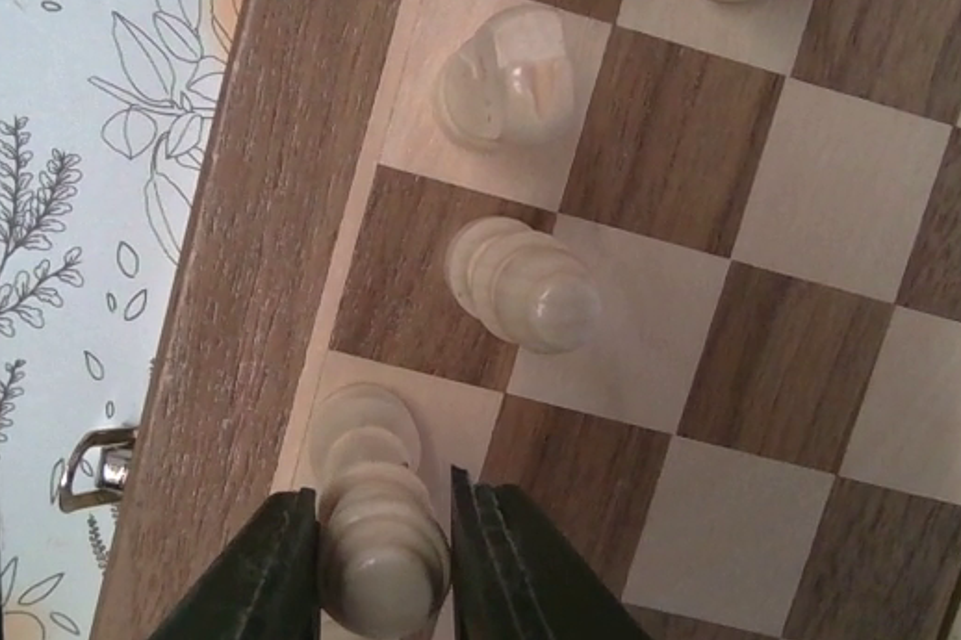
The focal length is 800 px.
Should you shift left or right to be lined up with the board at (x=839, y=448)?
Looks like right.
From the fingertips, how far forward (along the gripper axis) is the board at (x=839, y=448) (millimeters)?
Looks like 38mm.
